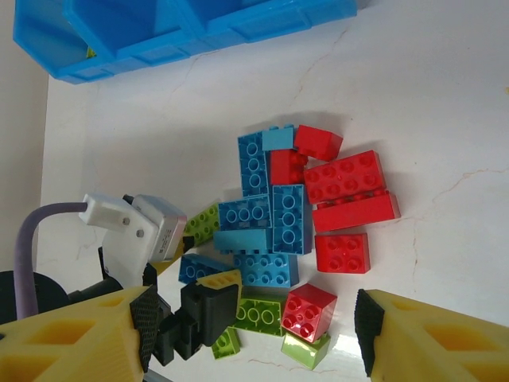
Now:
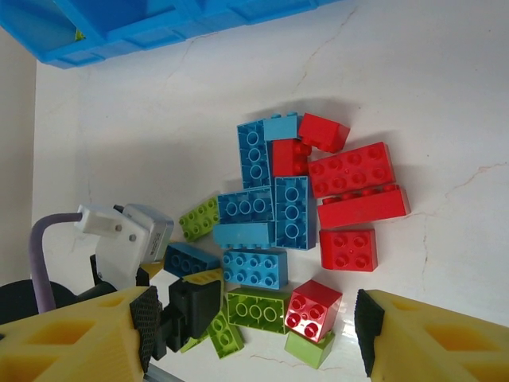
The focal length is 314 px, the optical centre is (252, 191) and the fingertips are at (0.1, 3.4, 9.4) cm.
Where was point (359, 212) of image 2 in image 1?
[351, 216]
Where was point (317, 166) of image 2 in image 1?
[312, 174]
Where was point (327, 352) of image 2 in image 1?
[322, 354]
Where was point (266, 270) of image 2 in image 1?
[265, 274]
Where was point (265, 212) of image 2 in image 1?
[263, 219]
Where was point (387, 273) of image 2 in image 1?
[379, 275]
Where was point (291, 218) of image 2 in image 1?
[288, 224]
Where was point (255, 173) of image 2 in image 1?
[254, 182]
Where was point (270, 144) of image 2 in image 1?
[268, 154]
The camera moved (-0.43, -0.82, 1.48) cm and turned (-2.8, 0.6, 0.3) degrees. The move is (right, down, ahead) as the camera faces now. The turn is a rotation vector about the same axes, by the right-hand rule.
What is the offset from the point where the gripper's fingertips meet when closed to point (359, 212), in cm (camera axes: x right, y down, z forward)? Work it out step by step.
Match in image 1: (351, 216)
Lens distortion: small
Corrected for the turn = (351, 216) rotated by (2.8, -0.6, -0.3) degrees = (347, 200)
Parallax in x = 347 − 359 = -12 px
Pixels from centre = 347 − 252 = 95 px
Depth = (focal length × move right − pixels from centre × move ahead) / parallax = (314 × (-0.43) − 95 × 1.48) / (-12) = (-135.02 − 140.6) / (-12) = -275.62 / (-12) = 23.0 cm
Right of the camera = (x − centre x) × depth / focal length = (359 − 252) × 23.0 / 314 = 7.8 cm
Down from the camera = (y − centre y) × depth / focal length = (212 − 191) × 23.0 / 314 = 1.5 cm
Offset = (right, down, depth) − fingertips = (7.8, 1.5, 23.0) − (0.1, 3.4, 9.4) = (7.7, -1.9, 13.6) cm
Is that point where the fingertips would close? no
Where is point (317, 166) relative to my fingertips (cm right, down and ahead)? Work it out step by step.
Match in image 1: (312, 174)
Lens distortion: small
Corrected for the turn = (312, 174) rotated by (2.8, -0.6, -0.3) degrees = (309, 158)
Parallax in x = 309 − 317 = -8 px, too small to triangulate
Depth ≈ 26.1 cm
Right of the camera = (x − centre x) × depth / focal length = (317 − 252) × 26.1 / 314 = 5.4 cm
Down from the camera = (y − centre y) × depth / focal length = (166 − 191) × 26.1 / 314 = -2.1 cm
Offset = (right, down, depth) − fingertips = (5.4, -2.1, 26.1) − (0.1, 3.4, 9.4) = (5.3, -5.5, 16.7) cm
Is that point where the fingertips would close? no
